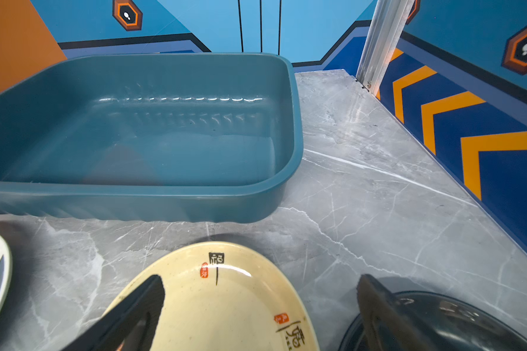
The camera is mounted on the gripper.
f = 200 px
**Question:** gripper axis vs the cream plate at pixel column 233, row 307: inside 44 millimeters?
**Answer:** No.

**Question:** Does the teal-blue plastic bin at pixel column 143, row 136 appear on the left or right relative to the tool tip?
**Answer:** Left.

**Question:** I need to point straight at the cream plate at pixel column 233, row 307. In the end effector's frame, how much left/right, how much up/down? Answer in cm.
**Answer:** 1.9 centimeters left and 7.1 centimeters down.

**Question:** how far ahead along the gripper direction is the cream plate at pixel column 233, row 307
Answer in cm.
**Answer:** 3.2 centimeters.

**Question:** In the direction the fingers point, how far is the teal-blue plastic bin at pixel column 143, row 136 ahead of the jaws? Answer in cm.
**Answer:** 21.5 centimeters.

